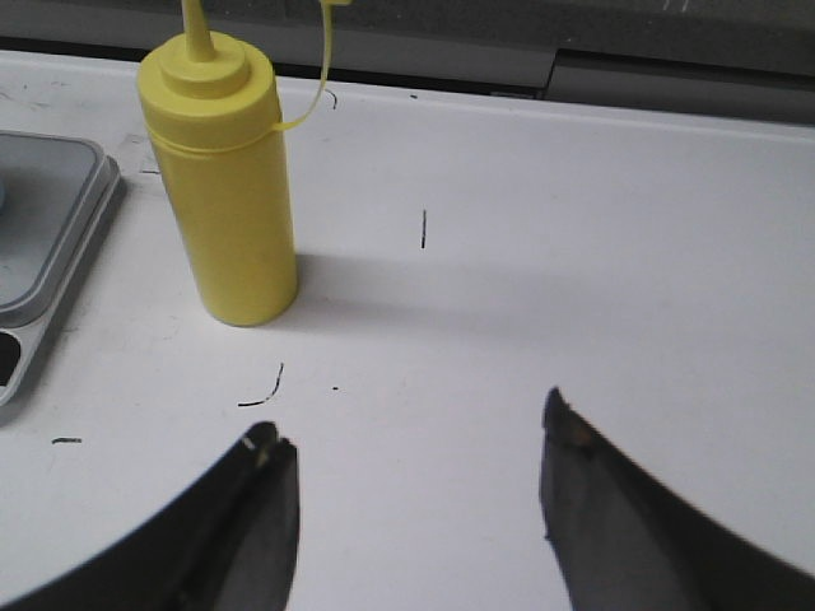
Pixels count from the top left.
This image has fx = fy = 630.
the yellow bottle at (208, 89) camera distance ... 271mm
the yellow bottle at (208, 89) lateral side relative to the gripper ... left
Image up/down needed from the gripper axis for the yellow bottle at (208, 89) ... up
